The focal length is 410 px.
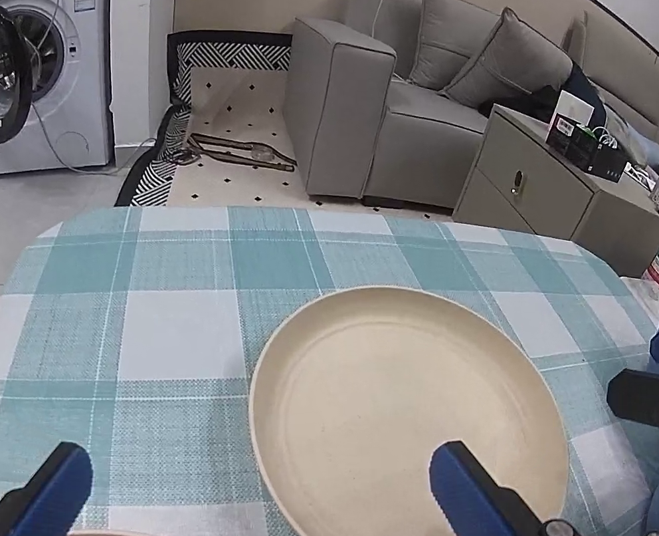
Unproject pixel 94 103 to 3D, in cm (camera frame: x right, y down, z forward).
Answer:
(-73.7, -57.4, 110.1)

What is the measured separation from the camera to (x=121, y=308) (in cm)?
24.4

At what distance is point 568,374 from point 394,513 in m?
0.209

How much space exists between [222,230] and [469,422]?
241mm

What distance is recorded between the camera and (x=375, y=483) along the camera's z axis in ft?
0.629

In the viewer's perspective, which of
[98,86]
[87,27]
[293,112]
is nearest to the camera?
[87,27]

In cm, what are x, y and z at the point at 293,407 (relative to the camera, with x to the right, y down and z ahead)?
(-1.8, 7.5, 20.9)

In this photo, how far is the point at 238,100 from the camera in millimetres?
1746

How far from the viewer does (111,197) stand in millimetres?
1138

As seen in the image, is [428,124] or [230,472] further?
[428,124]

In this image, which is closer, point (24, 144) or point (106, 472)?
point (106, 472)

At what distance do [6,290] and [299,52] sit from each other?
4.717 feet

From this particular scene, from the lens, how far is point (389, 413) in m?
0.229

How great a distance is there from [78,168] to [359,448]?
4.715 ft

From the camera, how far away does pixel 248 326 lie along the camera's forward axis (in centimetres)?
25.9

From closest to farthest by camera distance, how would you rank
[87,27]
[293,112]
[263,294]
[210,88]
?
[263,294] < [87,27] < [293,112] < [210,88]

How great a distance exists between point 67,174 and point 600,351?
5.016 feet

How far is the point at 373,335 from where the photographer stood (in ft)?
0.879

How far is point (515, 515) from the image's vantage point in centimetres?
7.1

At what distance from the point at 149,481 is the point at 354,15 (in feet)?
5.767

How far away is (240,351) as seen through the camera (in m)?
0.241

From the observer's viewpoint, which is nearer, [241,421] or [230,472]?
[230,472]

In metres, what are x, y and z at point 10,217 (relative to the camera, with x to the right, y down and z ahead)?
(-0.968, -0.196, 0.973)
